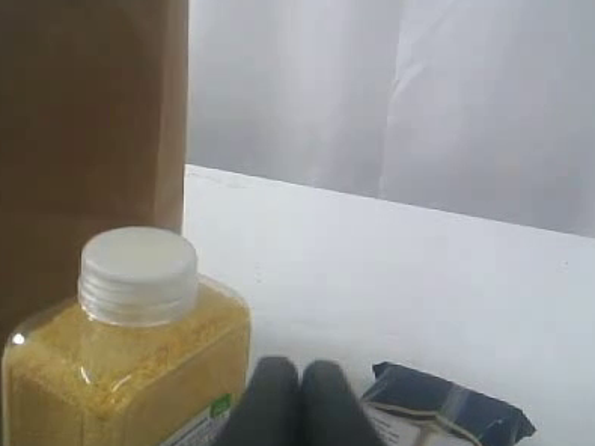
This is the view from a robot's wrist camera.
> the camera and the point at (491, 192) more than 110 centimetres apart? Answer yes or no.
no
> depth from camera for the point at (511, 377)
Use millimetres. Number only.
496
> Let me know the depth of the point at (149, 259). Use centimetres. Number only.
26.0
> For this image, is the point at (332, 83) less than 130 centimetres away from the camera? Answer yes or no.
yes
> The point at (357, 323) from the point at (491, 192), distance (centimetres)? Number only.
35.0
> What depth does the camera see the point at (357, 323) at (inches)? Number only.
21.2
